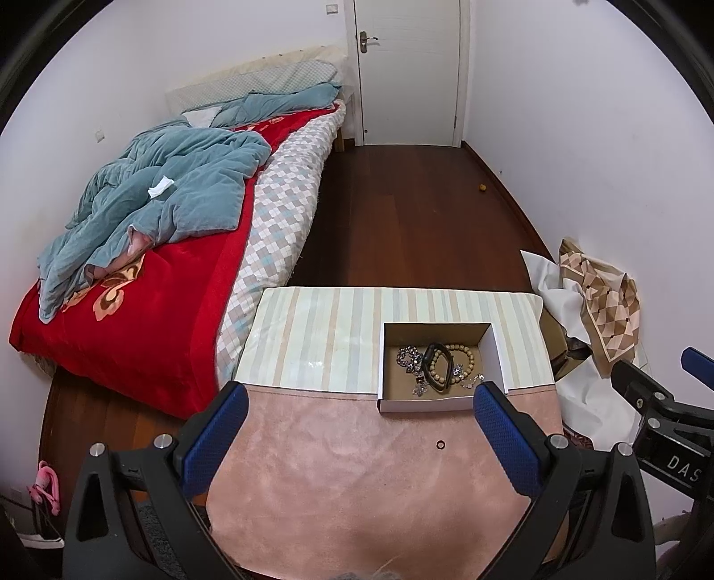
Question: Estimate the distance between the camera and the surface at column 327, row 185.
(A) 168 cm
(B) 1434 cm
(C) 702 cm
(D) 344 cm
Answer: A

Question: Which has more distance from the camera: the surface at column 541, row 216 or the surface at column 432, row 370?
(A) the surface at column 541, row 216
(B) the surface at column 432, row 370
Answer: A

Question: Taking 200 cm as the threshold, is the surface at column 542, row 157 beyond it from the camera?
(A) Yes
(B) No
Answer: B

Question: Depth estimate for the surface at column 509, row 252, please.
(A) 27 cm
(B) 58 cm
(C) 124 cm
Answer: C

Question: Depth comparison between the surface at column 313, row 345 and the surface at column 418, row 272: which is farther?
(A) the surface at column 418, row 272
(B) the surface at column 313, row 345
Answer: A

